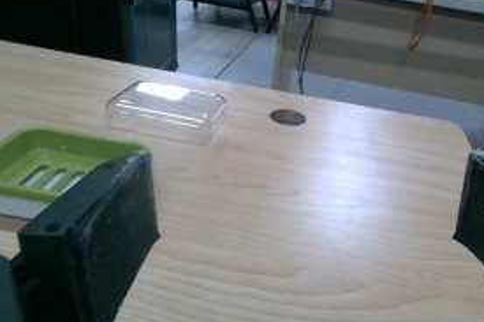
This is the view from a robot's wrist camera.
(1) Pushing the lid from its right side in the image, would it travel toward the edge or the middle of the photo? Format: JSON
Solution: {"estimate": "the edge"}
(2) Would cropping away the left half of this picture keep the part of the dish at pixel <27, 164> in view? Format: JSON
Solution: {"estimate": "no"}
